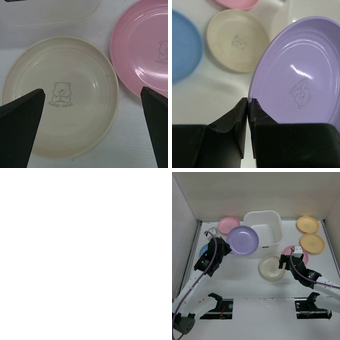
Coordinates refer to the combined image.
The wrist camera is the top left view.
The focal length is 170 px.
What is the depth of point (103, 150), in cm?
26.6
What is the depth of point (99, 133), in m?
0.267
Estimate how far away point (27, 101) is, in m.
0.113
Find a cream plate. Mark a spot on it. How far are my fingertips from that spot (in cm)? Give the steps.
Where the fingertips would meet: pixel (92, 91), depth ≈ 14.9 cm
Cream plate: pixel (63, 94), depth ≈ 29.7 cm
Forward = object depth − fingertip depth = 29.7 − 14.9 = 14.8 cm
Right of the fingertips ≈ -5.6 cm
Down from the fingertips ≈ 2.4 cm
Straight-line distance = √(forward² + right² + down²) = √(14.8² + (-5.6)² + 2.4²) = 16.0 cm
